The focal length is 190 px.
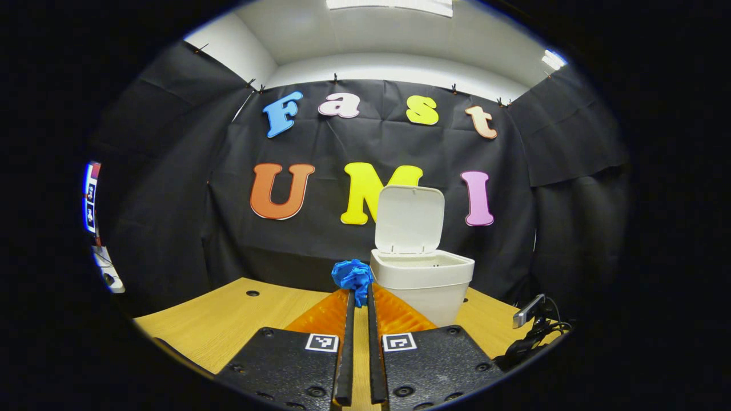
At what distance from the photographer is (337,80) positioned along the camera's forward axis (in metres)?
0.823

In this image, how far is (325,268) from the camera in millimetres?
671

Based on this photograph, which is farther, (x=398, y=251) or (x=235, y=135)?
(x=235, y=135)

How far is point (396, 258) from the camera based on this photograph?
17.29 inches

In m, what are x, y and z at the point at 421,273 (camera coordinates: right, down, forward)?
(0.091, 0.116, 0.262)

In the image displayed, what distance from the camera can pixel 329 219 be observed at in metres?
0.704

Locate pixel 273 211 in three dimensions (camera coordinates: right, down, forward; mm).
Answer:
(-367, 11, 688)

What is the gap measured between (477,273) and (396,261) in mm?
559

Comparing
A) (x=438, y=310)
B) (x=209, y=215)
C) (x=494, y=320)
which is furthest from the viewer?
(x=209, y=215)

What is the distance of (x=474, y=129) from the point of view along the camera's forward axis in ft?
2.509

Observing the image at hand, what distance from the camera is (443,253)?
0.427 metres

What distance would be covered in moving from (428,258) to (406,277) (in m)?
0.205

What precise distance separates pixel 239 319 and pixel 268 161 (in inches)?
28.59

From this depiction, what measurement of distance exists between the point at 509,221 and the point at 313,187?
927 millimetres

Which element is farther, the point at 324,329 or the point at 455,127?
the point at 455,127

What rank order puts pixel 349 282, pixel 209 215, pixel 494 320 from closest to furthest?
pixel 349 282
pixel 494 320
pixel 209 215

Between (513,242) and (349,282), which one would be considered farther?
(513,242)

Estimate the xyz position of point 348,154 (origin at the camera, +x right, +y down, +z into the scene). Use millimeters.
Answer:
(-65, -263, 750)

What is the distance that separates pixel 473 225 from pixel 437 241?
1.247 ft

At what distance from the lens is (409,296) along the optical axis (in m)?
0.264

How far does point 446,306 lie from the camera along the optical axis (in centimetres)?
26.7

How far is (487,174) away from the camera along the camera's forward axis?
2.384 ft

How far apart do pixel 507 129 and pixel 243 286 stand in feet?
5.369
